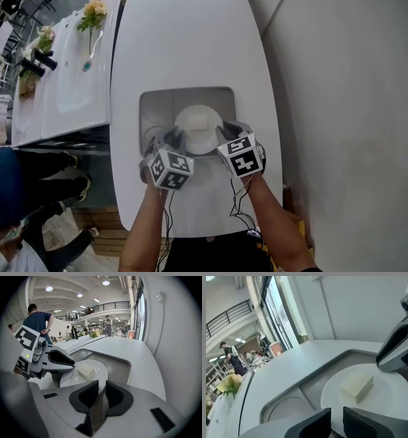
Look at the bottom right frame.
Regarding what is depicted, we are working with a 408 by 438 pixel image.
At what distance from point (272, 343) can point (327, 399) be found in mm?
3723

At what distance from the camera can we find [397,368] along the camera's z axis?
8.2 cm

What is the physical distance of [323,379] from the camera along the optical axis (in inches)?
7.60

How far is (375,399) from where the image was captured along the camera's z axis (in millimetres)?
88

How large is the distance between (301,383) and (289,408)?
0.227 feet

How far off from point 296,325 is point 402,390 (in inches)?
68.94

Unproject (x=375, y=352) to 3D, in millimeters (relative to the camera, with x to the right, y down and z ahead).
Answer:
(230, -24, 215)

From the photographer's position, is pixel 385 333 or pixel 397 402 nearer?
pixel 397 402

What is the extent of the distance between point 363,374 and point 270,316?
3.413m

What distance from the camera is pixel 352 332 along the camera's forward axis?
491mm

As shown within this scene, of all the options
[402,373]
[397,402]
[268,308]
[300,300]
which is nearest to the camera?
[397,402]

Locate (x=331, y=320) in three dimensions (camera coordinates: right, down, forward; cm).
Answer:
(17.3, -29.2, 60.3)

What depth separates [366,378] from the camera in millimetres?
110

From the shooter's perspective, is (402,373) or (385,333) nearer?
(402,373)

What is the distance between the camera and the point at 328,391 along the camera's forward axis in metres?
0.136

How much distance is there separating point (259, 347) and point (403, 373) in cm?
445.0

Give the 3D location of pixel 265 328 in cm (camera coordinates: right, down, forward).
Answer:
(-190.0, -128.9, 373.4)

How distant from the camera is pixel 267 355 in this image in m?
3.796

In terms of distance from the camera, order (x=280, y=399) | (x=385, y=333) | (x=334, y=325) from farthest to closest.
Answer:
1. (x=334, y=325)
2. (x=385, y=333)
3. (x=280, y=399)

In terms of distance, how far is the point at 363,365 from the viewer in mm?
142

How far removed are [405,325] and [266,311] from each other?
3.647m

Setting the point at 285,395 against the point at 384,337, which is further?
the point at 384,337

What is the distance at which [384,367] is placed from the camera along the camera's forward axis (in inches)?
4.06
